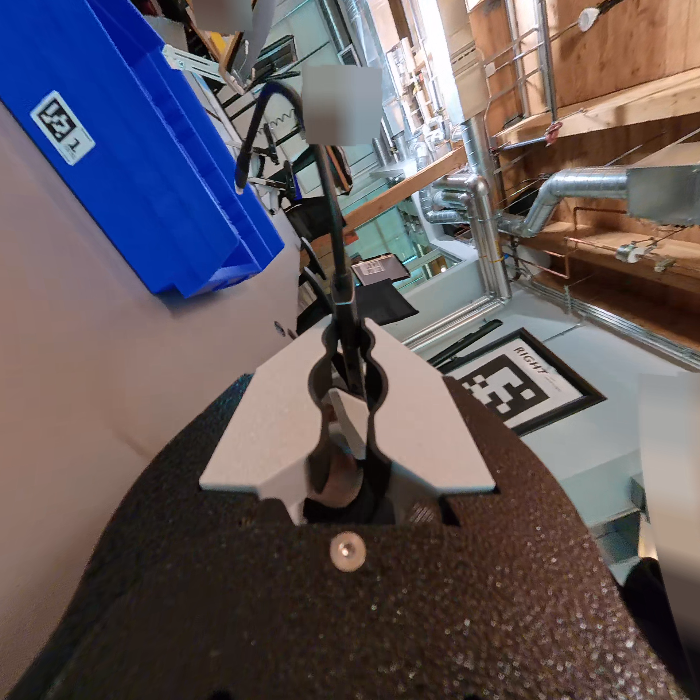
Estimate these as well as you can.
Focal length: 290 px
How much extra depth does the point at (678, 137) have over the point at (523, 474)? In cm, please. Approximately 206 centimeters.
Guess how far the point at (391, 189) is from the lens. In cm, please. Approximately 367 centimeters.
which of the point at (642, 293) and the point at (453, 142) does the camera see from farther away The point at (453, 142).
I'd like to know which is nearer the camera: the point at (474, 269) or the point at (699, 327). The point at (699, 327).
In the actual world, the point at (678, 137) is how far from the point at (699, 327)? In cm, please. Approximately 154 centimeters.
